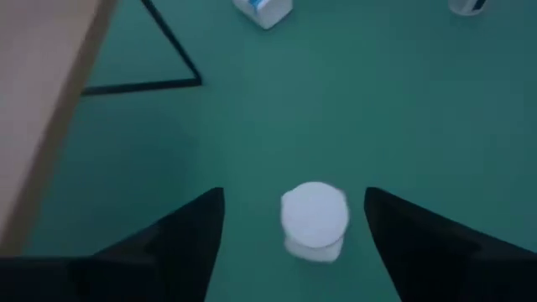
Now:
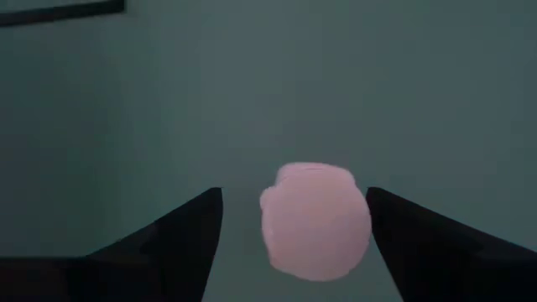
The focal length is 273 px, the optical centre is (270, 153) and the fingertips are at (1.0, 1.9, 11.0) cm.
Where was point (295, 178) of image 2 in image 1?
[302, 189]
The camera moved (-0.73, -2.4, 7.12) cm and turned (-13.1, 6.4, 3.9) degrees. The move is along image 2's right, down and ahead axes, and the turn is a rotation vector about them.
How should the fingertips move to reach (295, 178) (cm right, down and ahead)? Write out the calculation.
Match in image 1: (302, 189)
Lens distortion: small
Without the rotation = (302, 189) rotated by (13.1, -6.4, -3.9) degrees = (271, 125)
Parallax in y = 125 - 178 = -53 px
Pixels from centre = 125 - 153 = -28 px
Depth = (focal length · move down - pixels from centre · move ahead) / parallax = (273 · (-2.4) - (-28) · 7.12) / (-53) = (-655.2 - (-199.36)) / (-53) = -455.84 / (-53) = 8.6 cm
Right of the camera = (x - centre x) · depth / focal length = (295 - 270) · 8.6 / 273 = 0.8 cm
Down from the camera = (y - centre y) · depth / focal length = (178 - 153) · 8.6 / 273 = 0.8 cm
Offset = (right, down, depth) - fingertips = (0.8, 0.8, 8.6) - (1.0, 1.9, 11.0) = (-0.2, -1.1, -2.4) cm
Between the fingers? no
